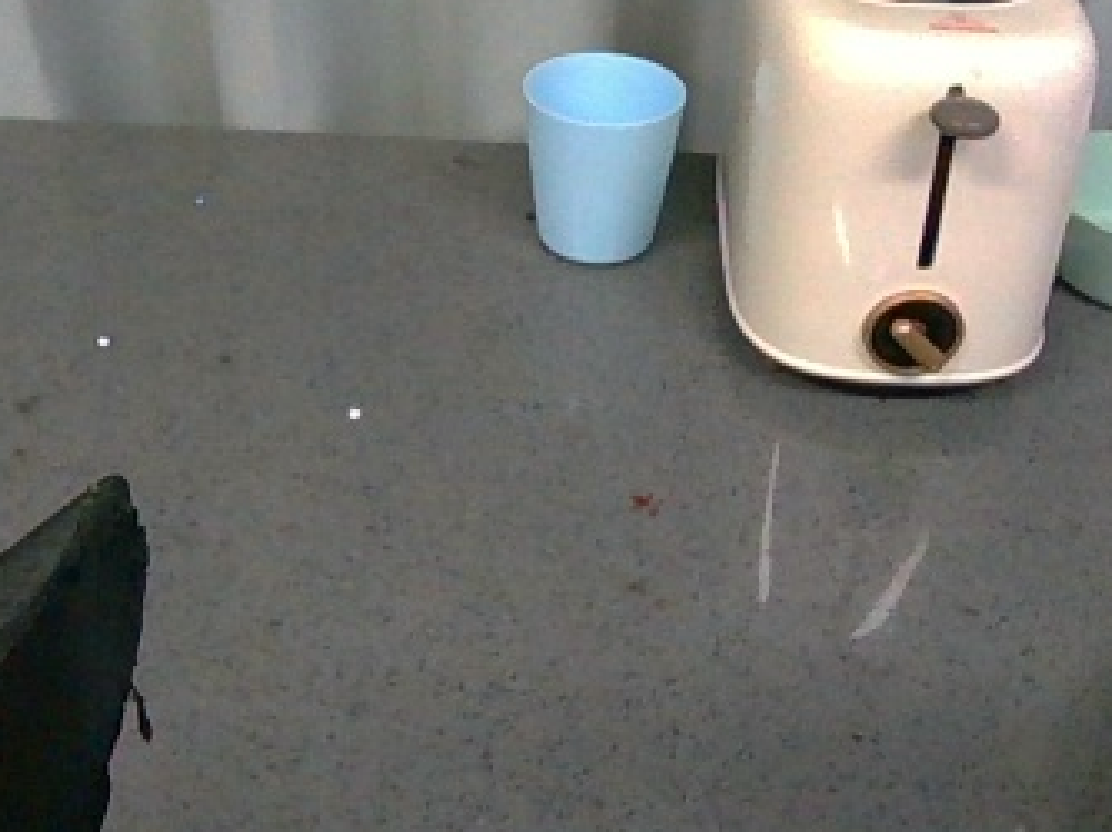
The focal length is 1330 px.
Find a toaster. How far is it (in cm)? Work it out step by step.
Position in the image: (897, 171)
Opposite edges: (736, 113), (1079, 154)
Size in the image = √((1079 - 736)² + (154 - 113)²) = 345 px
Physical size ≈ 13.9 cm
Depth = focal length × physical size / size in the image = 1330 × 13.9 / 345 = 53.6 cm
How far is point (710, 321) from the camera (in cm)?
62.2
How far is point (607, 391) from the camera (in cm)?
57.3
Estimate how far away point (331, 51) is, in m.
0.753
